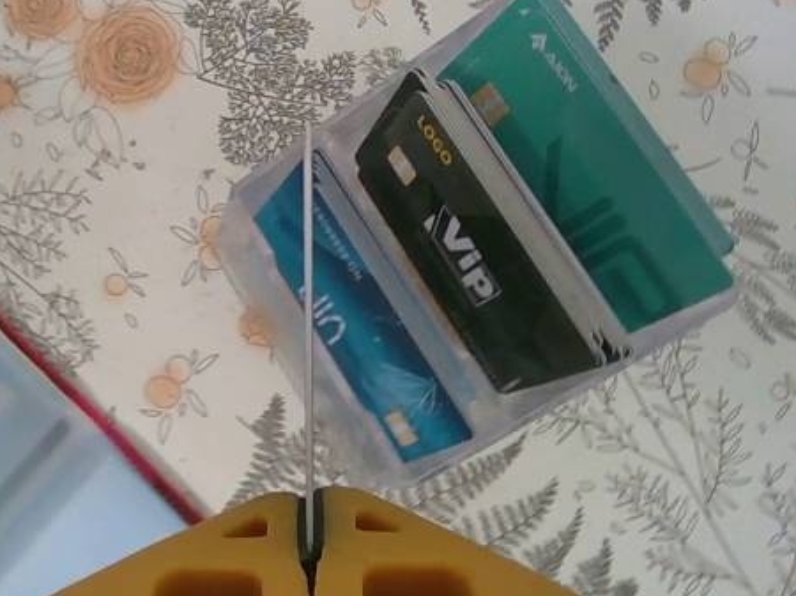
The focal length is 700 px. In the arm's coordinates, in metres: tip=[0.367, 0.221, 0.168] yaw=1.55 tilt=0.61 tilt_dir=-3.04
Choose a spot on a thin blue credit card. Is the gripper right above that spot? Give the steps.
Thin blue credit card: at (390, 377)
Where the gripper would land: (348, 435)
Offset right in the picture: about 0.014 m
Offset up in the picture: about 0.019 m
Picture right, in the arm's axes = (cos(yaw), sin(yaw)) = (cos(1.55), sin(1.55)) = (0.021, 1.000)
Picture up, in the arm's axes = (-sin(yaw), cos(yaw)) = (-1.000, 0.021)
Move = offset right * picture right + offset up * picture up = 0.014 * (0.021, 1.000) + 0.019 * (-1.000, 0.021) = (-0.019, 0.014) m
New position = tip + move = (0.367, 0.221) + (-0.019, 0.014) = (0.348, 0.235) m
Distance to move = sqrt((-0.019)^2 + 0.014^2) = 0.024 m
Lined up (within 0.02 m)? 0.024 >= 0.02, so no
